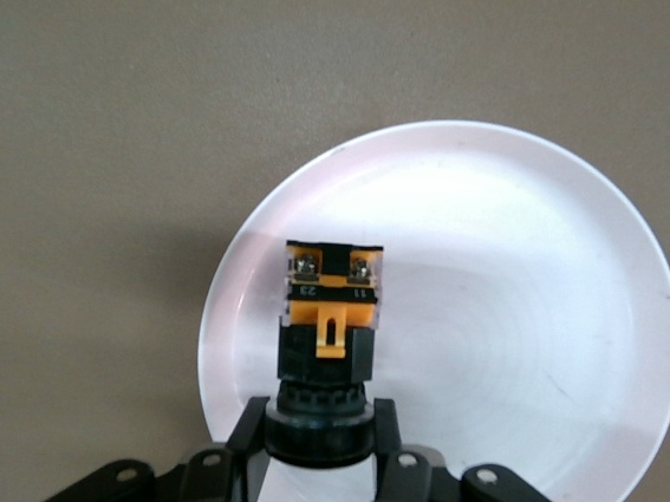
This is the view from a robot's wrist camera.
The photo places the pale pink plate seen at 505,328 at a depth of 7.1 inches.
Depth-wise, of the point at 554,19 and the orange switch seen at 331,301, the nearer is the orange switch seen at 331,301.
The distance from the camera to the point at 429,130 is 6.5 inches.
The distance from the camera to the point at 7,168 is 7.4 inches.
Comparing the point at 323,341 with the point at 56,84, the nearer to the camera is the point at 323,341.
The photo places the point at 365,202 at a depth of 6.9 inches.
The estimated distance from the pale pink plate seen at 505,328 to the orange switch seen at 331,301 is 3.4 inches.
